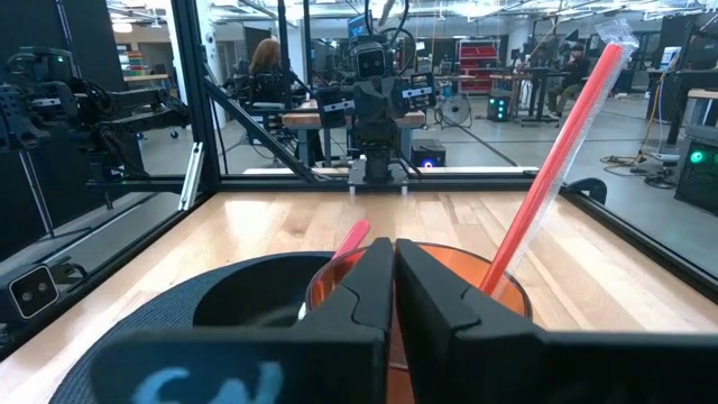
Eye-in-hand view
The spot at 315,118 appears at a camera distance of 2247 mm.
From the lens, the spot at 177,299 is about 441 mm away.
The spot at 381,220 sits 689 mm from the camera.
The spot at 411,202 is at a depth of 778 mm.
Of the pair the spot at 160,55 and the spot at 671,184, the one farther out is the spot at 160,55.
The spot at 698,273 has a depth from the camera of 452 mm.
